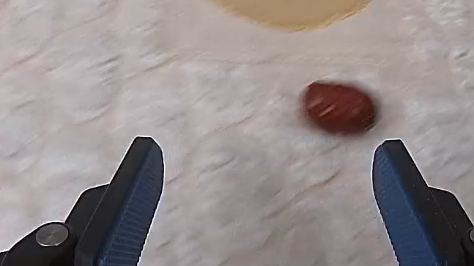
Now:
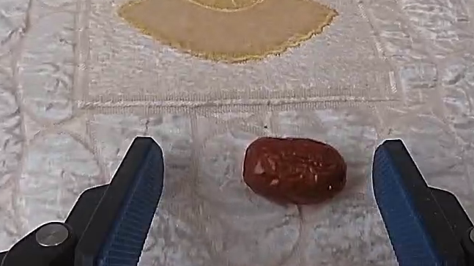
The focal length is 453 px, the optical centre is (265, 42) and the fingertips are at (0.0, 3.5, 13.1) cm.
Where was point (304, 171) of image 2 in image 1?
[348, 106]
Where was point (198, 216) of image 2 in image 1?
[263, 141]
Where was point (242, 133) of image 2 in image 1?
[298, 81]
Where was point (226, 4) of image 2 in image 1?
out of view
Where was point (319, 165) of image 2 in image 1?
[359, 101]
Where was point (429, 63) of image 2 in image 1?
[440, 41]
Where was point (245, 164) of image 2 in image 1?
[301, 100]
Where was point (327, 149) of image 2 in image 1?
[365, 94]
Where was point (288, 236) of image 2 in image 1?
[336, 157]
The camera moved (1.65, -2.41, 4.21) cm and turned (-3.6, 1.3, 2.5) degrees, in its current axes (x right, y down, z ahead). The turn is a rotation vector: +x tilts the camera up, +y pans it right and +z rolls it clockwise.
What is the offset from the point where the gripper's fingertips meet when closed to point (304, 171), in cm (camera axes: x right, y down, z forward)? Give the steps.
Match in image 1: (348, 106)
Lens distortion: small
Corrected for the turn = (348, 106) rotated by (3.6, -1.3, -2.5) degrees = (339, 74)
Parallax in y = 74 - 171 = -97 px
Pixels from centre = 74 - 42 = 32 px
Depth = (focal length × move down - pixels from centre × move ahead) / parallax = (453 × (-2.41) - 32 × 4.21) / (-97) = (-1091.73 - 134.72) / (-97) = -1226.45 / (-97) = 12.6 cm
Right of the camera = (x - centre x) × depth / focal length = (304 - 265) × 12.6 / 453 = 1.1 cm
Down from the camera = (y - centre y) × depth / focal length = (171 - 42) × 12.6 / 453 = 3.6 cm
Offset = (right, down, depth) - fingertips = (1.1, 3.6, 12.6) - (0.0, 3.5, 13.1) = (1.1, 0.1, -0.5) cm
Would the fingertips close on that exact spot? yes
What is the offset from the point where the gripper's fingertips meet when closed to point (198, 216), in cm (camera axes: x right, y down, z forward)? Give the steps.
Match in image 1: (263, 141)
Lens distortion: too large to triangulate
Estimated depth ≈ 12.2 cm
Right of the camera ≈ -1.9 cm
Down from the camera ≈ 5.0 cm
Offset = (right, down, depth) - fingertips = (-1.9, 5.0, 12.2) - (0.0, 3.5, 13.1) = (-1.9, 1.5, -0.9) cm
Would the fingertips close on that exact spot? maybe
